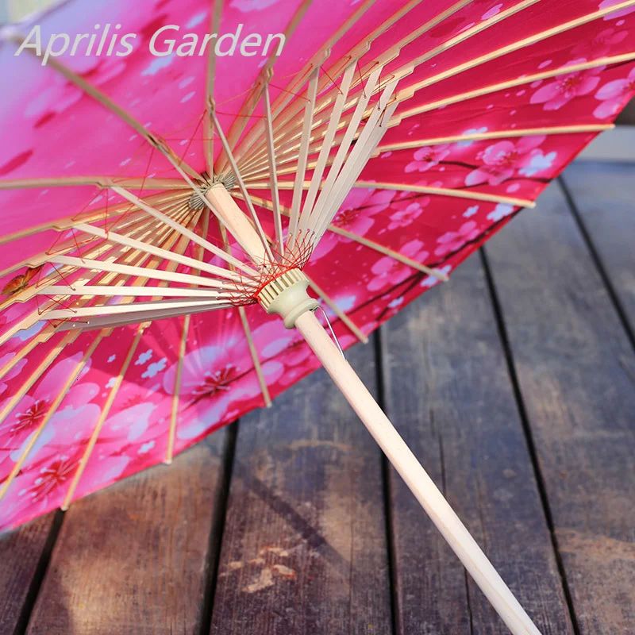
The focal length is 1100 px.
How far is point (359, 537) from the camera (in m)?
0.974
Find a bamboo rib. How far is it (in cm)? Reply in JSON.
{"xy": [432, 143], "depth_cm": 89.1}
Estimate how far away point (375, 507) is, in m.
0.999
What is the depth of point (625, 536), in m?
0.969
